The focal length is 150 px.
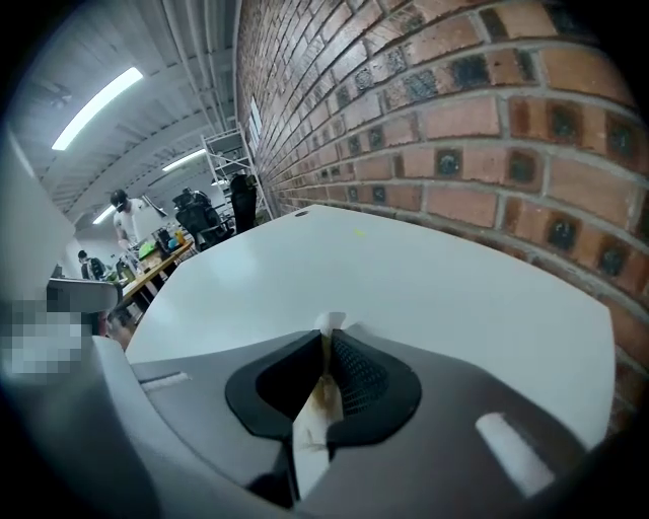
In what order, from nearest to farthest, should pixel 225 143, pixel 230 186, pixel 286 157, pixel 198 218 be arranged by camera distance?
pixel 286 157 → pixel 230 186 → pixel 198 218 → pixel 225 143

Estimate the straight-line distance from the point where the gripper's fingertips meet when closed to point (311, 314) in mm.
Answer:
51

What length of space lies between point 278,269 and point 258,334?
12.2cm

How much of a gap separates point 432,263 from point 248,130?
2231 mm

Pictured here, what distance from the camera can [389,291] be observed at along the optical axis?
0.155 metres

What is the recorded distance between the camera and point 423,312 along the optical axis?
4.80 inches

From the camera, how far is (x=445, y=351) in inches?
3.45

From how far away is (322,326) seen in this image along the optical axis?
109mm

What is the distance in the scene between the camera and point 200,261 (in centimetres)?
42.2

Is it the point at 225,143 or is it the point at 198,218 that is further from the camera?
the point at 225,143

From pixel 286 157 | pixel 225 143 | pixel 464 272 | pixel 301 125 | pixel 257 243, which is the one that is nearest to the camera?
pixel 464 272

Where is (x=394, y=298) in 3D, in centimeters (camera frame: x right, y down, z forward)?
(7.2, 4.6, 14.5)

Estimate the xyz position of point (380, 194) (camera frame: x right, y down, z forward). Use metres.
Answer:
(0.125, -0.136, 0.315)

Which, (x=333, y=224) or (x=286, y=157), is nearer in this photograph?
(x=333, y=224)

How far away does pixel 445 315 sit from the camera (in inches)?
4.36

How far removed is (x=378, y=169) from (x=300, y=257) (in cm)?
24.5

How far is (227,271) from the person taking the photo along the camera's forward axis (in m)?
0.298

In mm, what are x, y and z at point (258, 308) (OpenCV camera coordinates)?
(-87, 70, 181)

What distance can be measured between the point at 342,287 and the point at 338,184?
372 mm

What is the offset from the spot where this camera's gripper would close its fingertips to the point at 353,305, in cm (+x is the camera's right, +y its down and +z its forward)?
(3.7, 0.1, 4.6)

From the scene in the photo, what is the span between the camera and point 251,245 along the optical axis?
392mm

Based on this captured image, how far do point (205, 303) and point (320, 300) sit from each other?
209mm

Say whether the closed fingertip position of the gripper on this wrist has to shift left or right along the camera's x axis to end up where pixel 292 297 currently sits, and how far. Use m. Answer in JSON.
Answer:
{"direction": "left", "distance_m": 0.034}

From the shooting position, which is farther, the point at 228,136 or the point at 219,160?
the point at 219,160

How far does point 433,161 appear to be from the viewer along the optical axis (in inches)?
7.17

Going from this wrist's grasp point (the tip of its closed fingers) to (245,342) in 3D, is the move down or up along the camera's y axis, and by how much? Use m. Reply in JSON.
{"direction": "down", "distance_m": 0.042}

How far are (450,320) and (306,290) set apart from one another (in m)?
0.161
